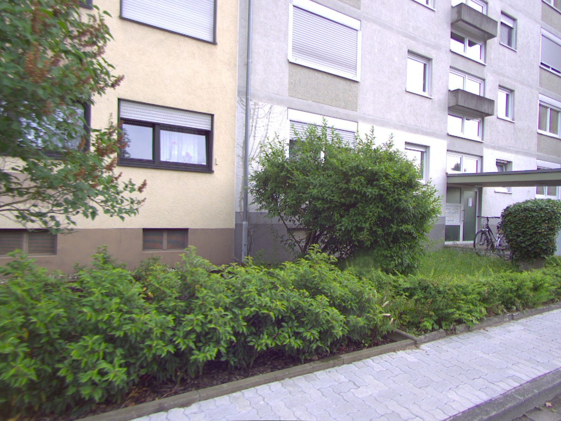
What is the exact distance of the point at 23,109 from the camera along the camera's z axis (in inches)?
79.5

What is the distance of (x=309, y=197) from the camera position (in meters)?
5.65

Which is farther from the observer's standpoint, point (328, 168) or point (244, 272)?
point (244, 272)

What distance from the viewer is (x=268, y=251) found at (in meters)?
8.36

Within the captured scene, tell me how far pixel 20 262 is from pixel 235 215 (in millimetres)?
4100

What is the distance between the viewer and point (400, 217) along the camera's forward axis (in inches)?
210

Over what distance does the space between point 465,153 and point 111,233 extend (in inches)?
479

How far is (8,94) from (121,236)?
502 cm

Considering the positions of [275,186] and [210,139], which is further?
[210,139]

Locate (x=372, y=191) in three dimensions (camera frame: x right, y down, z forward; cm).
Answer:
(135, -26, 513)

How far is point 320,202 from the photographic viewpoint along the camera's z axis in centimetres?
551

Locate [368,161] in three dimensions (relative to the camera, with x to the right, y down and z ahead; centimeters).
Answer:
(142, -76, 563)

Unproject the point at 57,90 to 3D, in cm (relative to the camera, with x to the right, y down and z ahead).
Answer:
(-133, -69, 202)

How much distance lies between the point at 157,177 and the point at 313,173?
326cm

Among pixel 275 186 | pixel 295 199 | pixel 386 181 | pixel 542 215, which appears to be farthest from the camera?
pixel 542 215

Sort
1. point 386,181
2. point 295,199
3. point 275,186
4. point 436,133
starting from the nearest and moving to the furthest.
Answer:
point 386,181
point 295,199
point 275,186
point 436,133

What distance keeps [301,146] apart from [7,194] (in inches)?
158

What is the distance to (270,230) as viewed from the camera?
8.44m

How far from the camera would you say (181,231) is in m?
7.38

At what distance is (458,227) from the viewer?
1278 centimetres

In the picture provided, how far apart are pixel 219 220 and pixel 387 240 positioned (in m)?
3.80

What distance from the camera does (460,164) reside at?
12.7m

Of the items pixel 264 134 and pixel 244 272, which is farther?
pixel 264 134
